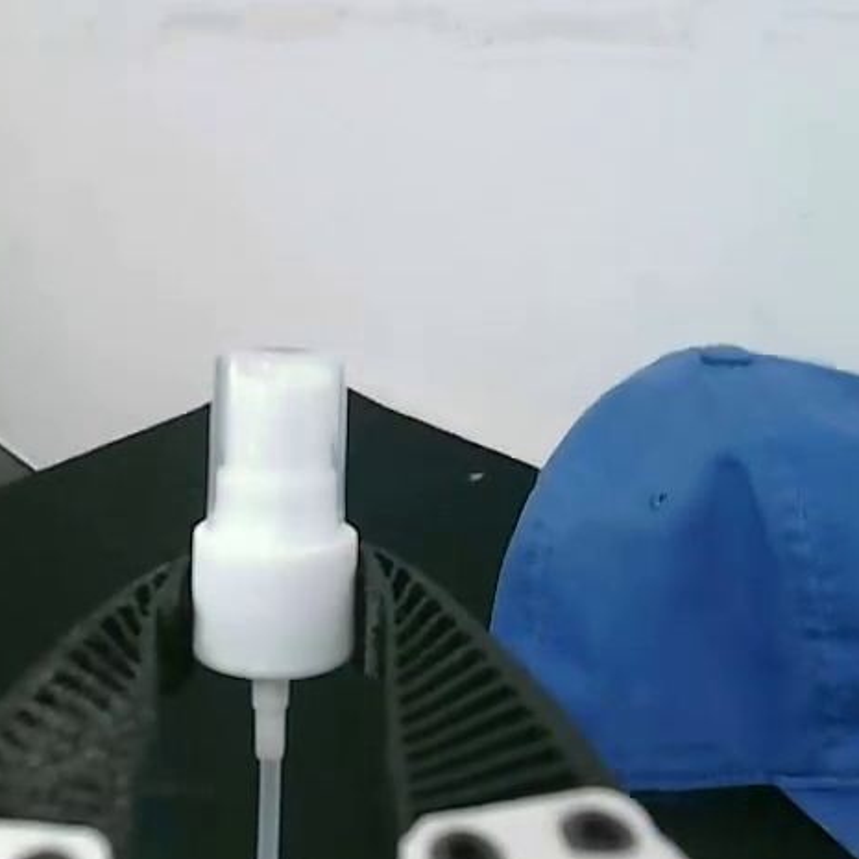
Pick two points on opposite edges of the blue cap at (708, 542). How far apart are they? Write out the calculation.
Physical size ≈ 13.3 cm
Edges: (708, 348), (708, 789)
Size in the image = 789 − 348 = 441 px
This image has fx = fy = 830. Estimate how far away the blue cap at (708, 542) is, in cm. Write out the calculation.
Depth = focal length × physical size / size in the image = 830 × 13.3 / 441 = 25.0 cm
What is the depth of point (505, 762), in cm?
9.0
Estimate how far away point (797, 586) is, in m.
0.226
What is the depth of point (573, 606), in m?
0.248
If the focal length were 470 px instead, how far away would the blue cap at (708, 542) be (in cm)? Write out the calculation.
Depth = focal length × physical size / size in the image = 470 × 13.3 / 441 = 14.2 cm
